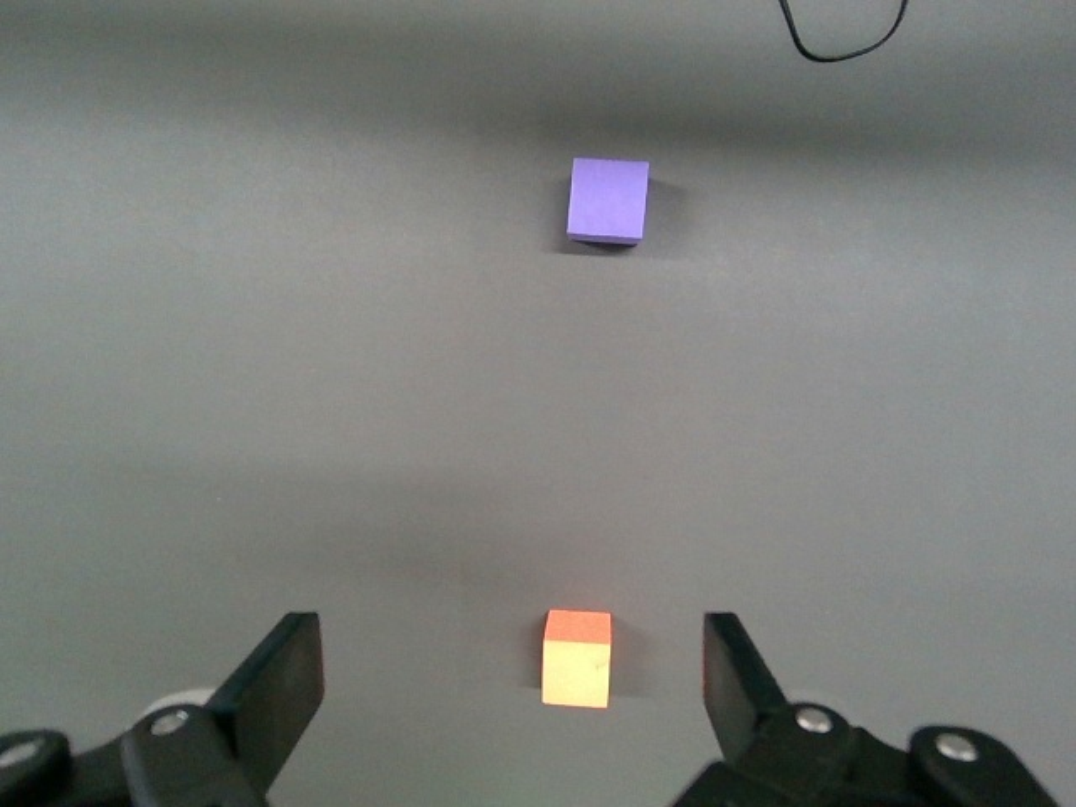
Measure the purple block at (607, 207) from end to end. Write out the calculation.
Physical size ~ 6.4 cm
Edges: (604, 243), (611, 161)
Size in the image = sqrt((611 - 604)**2 + (243 - 161)**2) = 82 px
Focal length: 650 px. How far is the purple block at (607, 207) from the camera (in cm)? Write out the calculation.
Depth = focal length * physical size / size in the image = 650 * 6.4 / 82 = 50.7 cm
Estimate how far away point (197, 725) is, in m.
0.11
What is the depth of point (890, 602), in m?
0.61
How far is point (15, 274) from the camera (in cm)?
63.8
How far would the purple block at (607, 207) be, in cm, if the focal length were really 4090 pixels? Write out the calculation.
Depth = focal length * physical size / size in the image = 4090 * 6.4 / 82 = 319.2 cm
